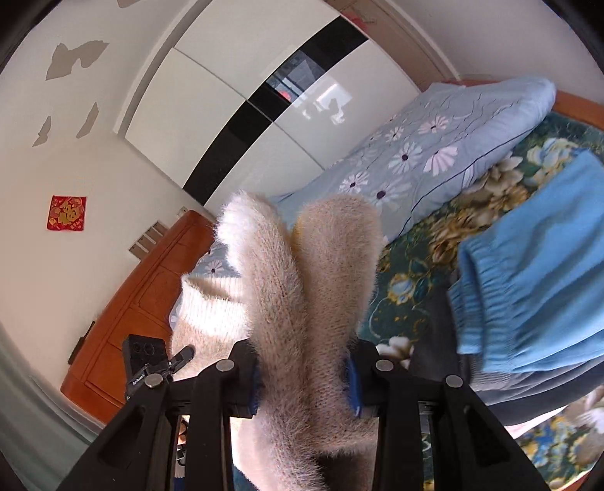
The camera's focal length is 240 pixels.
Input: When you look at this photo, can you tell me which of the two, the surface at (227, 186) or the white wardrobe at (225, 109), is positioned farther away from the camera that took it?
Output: surface at (227, 186)
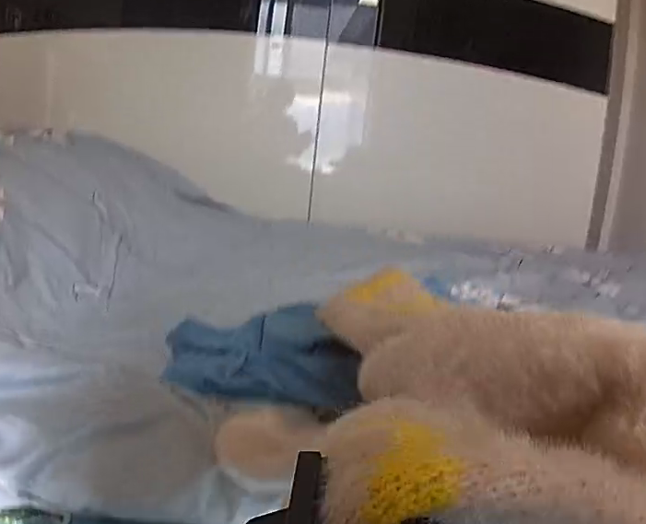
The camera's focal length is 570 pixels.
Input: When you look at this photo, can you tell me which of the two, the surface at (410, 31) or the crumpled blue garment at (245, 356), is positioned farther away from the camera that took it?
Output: surface at (410, 31)
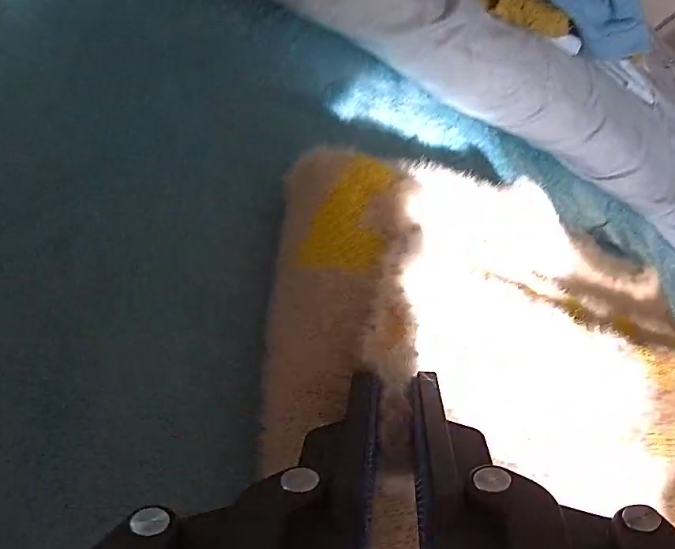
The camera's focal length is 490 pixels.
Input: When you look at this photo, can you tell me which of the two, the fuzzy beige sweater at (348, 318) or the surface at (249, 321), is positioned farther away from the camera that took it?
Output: surface at (249, 321)
